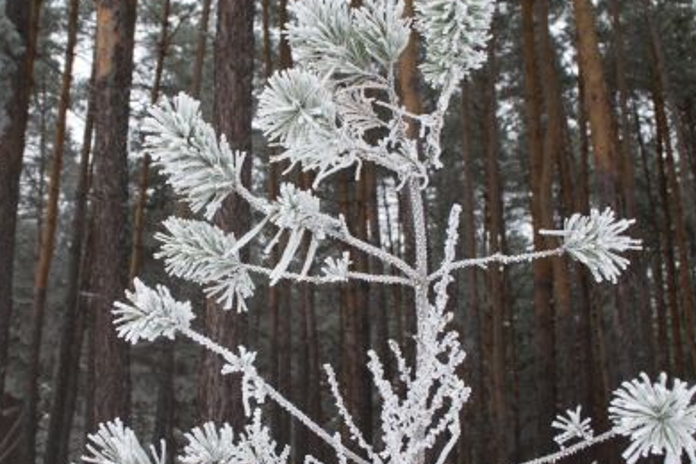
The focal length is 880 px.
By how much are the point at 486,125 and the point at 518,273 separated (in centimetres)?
900

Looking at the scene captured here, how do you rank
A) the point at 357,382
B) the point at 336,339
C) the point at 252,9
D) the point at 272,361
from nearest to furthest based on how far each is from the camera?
the point at 252,9
the point at 357,382
the point at 272,361
the point at 336,339

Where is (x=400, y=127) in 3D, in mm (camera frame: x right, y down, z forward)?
(117, -234, 1992)

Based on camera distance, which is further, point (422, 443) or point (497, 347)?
point (497, 347)

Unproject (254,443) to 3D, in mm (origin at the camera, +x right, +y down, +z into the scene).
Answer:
(-214, 483, 1993)

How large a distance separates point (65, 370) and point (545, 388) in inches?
304

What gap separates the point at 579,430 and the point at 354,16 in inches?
42.6

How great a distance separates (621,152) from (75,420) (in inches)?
740

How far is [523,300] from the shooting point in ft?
90.2

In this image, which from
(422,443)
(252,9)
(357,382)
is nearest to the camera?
(422,443)

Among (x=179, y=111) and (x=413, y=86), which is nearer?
(x=179, y=111)

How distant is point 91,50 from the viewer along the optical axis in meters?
18.0

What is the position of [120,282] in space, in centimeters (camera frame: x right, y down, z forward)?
(-207, 46, 787)

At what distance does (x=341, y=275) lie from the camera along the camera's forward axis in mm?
2050

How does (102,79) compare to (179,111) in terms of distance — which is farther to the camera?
(102,79)

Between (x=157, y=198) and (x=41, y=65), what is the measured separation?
4497mm

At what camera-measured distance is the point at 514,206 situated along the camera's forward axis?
24902mm

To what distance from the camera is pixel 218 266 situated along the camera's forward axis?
2136 millimetres

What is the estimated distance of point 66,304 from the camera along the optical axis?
14.5 meters

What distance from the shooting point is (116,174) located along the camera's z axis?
8.13 metres

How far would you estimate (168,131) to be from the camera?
2.02 meters

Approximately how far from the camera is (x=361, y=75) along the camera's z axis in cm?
213

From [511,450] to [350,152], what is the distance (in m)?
16.0
